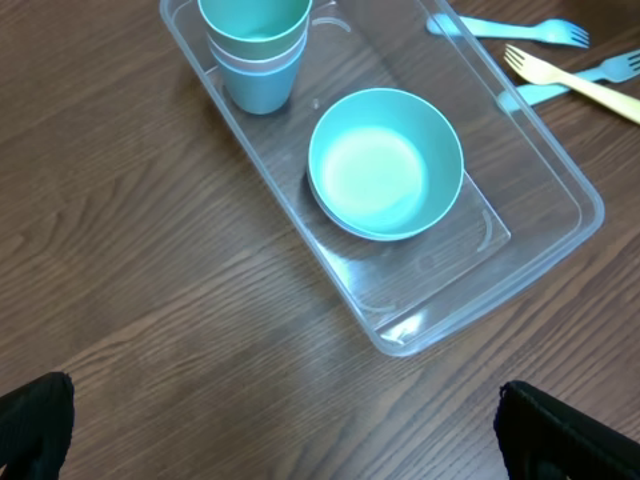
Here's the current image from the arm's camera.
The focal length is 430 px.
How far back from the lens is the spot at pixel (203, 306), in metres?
0.368 metres
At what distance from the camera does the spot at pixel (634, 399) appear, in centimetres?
37.9 centimetres
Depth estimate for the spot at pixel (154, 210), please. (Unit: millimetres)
381 millimetres
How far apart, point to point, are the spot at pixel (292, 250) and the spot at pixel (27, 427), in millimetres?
310 millimetres
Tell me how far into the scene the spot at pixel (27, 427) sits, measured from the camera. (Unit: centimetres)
7.5 centimetres
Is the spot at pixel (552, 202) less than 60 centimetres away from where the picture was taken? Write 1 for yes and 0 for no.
1
